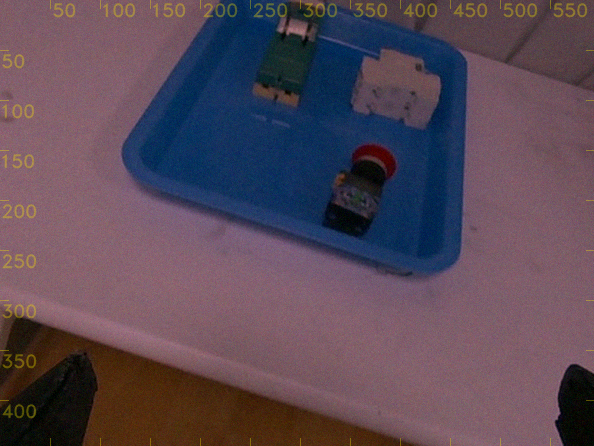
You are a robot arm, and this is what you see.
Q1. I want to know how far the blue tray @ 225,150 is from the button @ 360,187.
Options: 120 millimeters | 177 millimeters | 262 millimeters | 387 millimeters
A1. 120 millimeters

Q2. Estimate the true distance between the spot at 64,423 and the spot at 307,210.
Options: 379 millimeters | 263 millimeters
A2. 379 millimeters

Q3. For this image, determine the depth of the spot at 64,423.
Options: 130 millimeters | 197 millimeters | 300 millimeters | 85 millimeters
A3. 85 millimeters

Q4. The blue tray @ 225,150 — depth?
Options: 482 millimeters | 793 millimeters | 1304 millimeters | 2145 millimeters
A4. 482 millimeters

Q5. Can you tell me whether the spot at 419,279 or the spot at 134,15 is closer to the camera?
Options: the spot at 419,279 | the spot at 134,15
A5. the spot at 419,279

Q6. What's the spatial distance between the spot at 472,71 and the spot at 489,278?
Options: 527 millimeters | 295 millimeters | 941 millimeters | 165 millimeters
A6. 295 millimeters

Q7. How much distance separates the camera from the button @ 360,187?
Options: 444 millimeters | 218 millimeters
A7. 444 millimeters

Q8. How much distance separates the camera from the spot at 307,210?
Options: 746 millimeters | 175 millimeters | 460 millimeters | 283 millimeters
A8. 460 millimeters

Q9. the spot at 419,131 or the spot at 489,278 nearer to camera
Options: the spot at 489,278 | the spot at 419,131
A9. the spot at 489,278

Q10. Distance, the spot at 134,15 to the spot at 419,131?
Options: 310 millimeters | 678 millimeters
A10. 310 millimeters

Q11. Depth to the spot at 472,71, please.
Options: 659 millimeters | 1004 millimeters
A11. 659 millimeters

